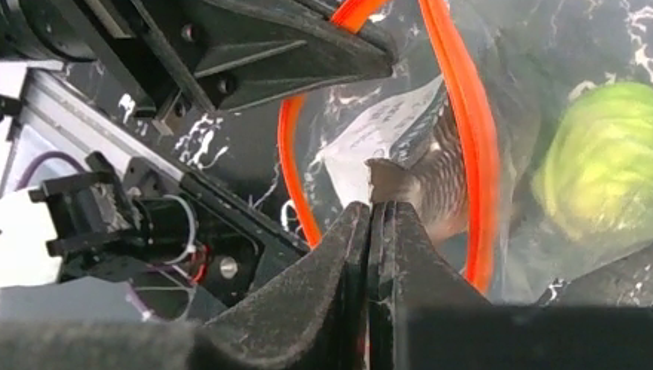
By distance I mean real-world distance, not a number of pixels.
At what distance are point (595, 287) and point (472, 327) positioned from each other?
1.406 ft

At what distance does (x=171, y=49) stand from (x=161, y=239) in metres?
0.367

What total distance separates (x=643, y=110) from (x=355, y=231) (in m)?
0.290

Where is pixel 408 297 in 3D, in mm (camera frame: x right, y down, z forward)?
(12, 16, 90)

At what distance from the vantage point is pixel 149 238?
0.586 metres

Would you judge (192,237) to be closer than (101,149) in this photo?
Yes

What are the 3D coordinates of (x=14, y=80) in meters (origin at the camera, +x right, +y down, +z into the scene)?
(-0.370, -0.126, 0.813)

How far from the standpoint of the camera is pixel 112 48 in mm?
251

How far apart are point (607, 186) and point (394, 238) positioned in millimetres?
280

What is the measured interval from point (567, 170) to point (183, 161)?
41.4cm

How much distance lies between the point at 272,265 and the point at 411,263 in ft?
1.618

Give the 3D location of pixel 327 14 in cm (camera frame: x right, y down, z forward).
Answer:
(0.1, -6.7, 25.1)

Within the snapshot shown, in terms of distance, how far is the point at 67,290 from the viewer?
2.522 ft

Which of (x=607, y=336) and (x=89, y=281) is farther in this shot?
(x=89, y=281)

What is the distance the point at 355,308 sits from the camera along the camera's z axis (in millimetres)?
111

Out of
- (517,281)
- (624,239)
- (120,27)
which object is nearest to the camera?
(120,27)

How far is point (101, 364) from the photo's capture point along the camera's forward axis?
0.036 meters

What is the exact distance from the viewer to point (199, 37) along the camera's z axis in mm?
264

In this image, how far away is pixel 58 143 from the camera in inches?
31.14

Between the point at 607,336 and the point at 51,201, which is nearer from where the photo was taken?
the point at 607,336

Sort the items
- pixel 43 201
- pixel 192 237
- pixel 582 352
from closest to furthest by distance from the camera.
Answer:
pixel 582 352 → pixel 43 201 → pixel 192 237

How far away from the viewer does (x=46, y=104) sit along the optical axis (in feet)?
2.644

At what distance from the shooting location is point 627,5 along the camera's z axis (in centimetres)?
37.7
